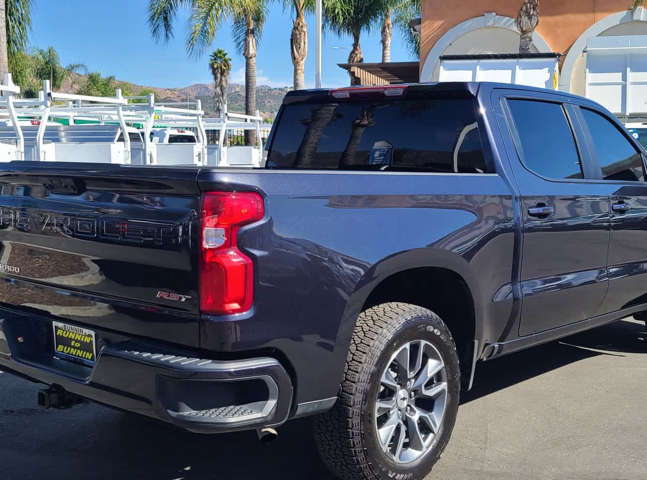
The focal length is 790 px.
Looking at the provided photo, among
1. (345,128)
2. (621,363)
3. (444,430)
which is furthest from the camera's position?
(621,363)

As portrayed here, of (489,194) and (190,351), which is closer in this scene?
(190,351)

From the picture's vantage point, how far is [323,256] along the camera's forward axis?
125 inches

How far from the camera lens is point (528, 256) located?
167 inches

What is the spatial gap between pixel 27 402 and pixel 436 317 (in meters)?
2.74

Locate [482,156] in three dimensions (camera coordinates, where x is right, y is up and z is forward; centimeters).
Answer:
(85, 45, 418)

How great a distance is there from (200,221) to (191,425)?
0.75 meters

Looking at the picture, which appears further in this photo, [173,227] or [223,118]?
[223,118]

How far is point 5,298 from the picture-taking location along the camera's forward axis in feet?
12.5

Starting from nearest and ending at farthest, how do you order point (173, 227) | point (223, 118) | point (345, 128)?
1. point (173, 227)
2. point (345, 128)
3. point (223, 118)

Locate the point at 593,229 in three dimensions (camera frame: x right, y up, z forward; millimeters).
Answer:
(1641, 66, 4749)

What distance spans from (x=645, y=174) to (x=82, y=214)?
3.94 meters

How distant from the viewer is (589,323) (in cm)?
498

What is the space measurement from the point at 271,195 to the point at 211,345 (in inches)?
23.9

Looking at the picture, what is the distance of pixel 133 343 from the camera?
10.2ft

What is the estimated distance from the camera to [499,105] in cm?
431

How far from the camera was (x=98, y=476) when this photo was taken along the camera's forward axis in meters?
3.83

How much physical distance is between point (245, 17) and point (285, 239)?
70.4ft

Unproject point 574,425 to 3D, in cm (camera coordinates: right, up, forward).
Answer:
(146, -108, 455)

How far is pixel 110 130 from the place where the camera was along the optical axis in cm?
1503

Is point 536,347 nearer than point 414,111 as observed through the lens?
No

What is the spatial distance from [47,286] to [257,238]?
3.80 ft

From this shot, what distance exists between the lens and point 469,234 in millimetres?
3843
